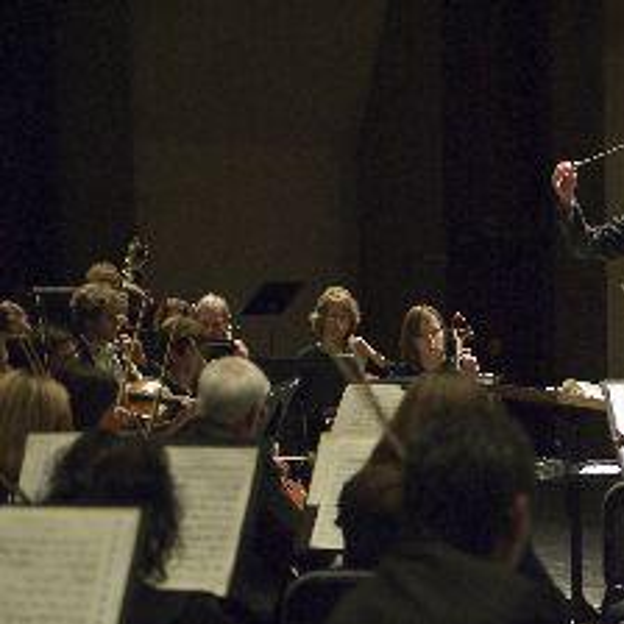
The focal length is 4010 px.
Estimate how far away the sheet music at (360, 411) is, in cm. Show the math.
Edges: (331, 431), (405, 390)
Actual size ≈ 21.7 cm
Apparent size = sqrt((405 - 331)^2 + (431 - 390)^2) = 85 px
Depth = focal length * actual size / apparent size = 4010 * 21.7 / 85 = 1023.7 cm
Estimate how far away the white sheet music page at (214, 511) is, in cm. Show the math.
Edges: (211, 446), (205, 592)
Actual size ≈ 29.1 cm
Apparent size = sqrt((211 - 205)^2 + (592 - 446)^2) = 146 px
Depth = focal length * actual size / apparent size = 4010 * 29.1 / 146 = 799.3 cm
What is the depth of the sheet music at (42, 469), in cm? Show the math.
Edges: (71, 431), (30, 503)
Actual size ≈ 18.0 cm
Apparent size = sqrt((71 - 30)^2 + (503 - 431)^2) = 83 px
Depth = focal length * actual size / apparent size = 4010 * 18.0 / 83 = 869.6 cm
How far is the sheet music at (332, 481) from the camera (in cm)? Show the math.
Edges: (351, 434), (314, 549)
Actual size ≈ 29.3 cm
Apparent size = sqrt((351 - 314)^2 + (549 - 434)^2) = 121 px
Depth = focal length * actual size / apparent size = 4010 * 29.3 / 121 = 971.0 cm
